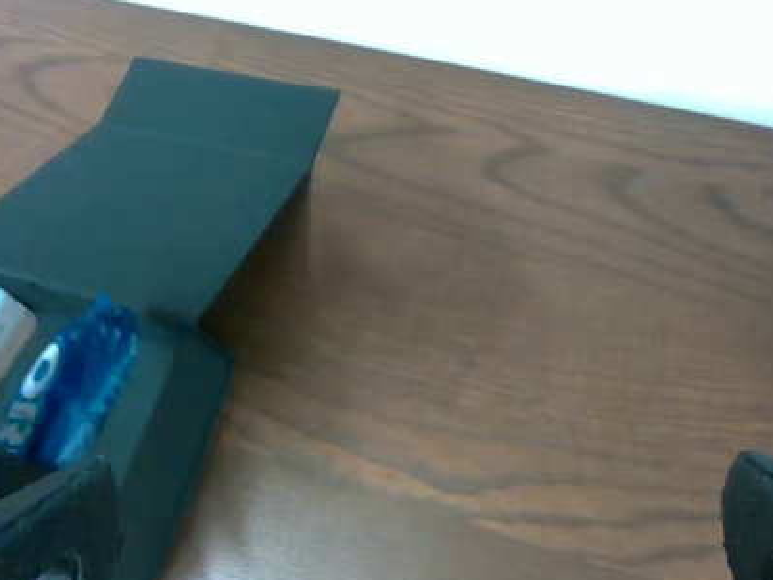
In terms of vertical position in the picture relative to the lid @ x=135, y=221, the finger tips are further down.
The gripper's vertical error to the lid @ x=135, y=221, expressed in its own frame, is 3.3 inches down.
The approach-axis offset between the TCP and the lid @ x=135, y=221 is 14.2 inches.
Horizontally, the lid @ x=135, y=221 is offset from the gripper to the left.
